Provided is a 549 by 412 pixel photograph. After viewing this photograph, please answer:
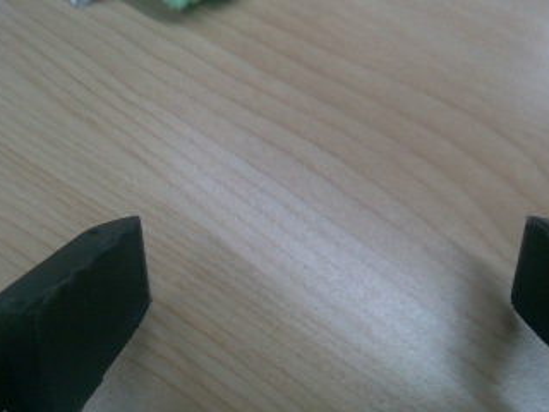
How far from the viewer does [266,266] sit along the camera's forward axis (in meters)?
0.11

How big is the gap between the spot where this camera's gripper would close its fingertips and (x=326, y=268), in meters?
0.01

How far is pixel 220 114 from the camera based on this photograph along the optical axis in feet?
0.42

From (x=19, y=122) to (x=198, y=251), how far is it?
8.2 centimetres

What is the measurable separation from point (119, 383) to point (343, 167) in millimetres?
86

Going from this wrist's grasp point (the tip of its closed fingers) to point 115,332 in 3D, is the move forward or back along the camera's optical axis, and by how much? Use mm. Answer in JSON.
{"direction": "back", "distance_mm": 37}

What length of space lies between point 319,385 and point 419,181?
2.60 inches

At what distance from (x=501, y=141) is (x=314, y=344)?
0.291ft

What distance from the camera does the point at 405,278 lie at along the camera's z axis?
101 mm

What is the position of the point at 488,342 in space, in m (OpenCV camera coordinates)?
(0.055, 0.035, 0.093)

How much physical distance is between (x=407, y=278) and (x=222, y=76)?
9.5cm

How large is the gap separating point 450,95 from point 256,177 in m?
0.07

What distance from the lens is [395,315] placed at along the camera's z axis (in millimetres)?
97

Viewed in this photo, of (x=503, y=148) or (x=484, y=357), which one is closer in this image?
(x=484, y=357)

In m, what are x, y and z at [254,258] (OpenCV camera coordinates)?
(-0.005, 0.015, 0.107)

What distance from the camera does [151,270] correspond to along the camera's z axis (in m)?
0.11

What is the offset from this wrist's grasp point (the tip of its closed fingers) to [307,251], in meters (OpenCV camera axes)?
(-0.006, 0.007, -0.005)

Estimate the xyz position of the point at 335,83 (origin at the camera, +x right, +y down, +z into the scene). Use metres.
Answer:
(0.022, -0.044, 0.133)

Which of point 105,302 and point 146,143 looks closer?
point 105,302

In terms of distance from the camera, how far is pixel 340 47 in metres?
0.14

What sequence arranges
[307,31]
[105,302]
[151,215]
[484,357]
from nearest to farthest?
[105,302] → [484,357] → [151,215] → [307,31]

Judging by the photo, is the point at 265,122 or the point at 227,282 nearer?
the point at 227,282

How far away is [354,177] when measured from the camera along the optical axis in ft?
0.38

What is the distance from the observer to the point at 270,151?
4.79 inches

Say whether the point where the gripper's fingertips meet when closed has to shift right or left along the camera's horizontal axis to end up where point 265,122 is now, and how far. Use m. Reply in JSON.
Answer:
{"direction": "left", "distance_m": 0.018}

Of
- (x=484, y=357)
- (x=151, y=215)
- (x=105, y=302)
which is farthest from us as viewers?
(x=151, y=215)

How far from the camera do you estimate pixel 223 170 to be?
0.393 feet
